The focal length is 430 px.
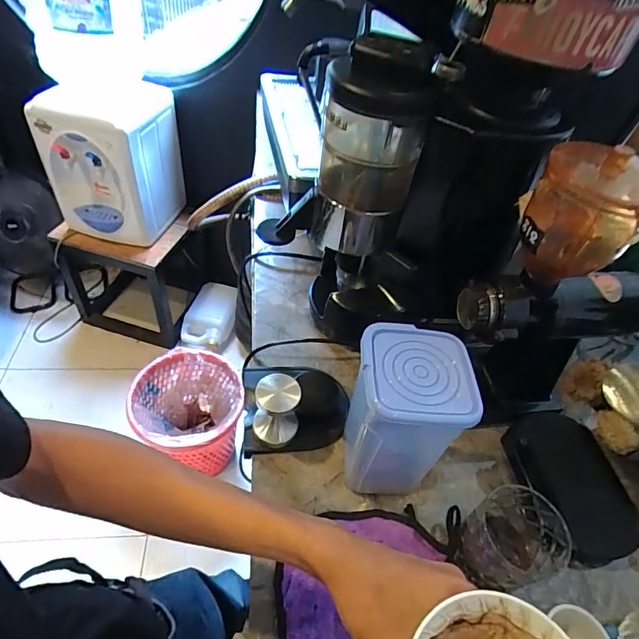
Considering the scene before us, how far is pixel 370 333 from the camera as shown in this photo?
0.430m

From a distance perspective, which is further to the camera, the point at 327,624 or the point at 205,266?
the point at 205,266

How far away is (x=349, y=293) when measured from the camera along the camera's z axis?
620 mm

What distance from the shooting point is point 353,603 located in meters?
0.287

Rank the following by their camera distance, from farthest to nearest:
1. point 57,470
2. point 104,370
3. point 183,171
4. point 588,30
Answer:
point 104,370 → point 183,171 → point 588,30 → point 57,470

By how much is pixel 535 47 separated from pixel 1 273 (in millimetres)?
2138

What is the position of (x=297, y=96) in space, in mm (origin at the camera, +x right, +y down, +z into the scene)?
(-43, -444, 867)

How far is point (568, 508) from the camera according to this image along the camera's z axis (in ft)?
1.631

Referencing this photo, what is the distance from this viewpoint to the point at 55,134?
118.2cm

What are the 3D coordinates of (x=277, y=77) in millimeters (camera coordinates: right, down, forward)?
(-84, -484, 869)

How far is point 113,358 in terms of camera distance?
5.719 feet

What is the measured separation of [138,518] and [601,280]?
1.750ft

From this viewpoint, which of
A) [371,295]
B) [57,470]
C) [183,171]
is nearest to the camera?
[57,470]

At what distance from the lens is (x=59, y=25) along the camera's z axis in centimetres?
99.8

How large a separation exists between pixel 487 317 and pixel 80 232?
4.624ft

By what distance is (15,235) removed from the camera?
1.602 meters

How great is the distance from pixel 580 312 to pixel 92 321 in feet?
5.869

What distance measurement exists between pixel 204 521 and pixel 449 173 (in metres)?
0.458

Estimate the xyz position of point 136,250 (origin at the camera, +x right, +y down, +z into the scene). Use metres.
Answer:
(-0.611, -0.229, 1.447)

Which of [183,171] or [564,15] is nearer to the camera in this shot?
[564,15]

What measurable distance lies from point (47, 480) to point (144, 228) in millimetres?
1281

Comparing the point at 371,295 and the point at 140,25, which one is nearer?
the point at 371,295

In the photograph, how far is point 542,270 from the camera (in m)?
0.469
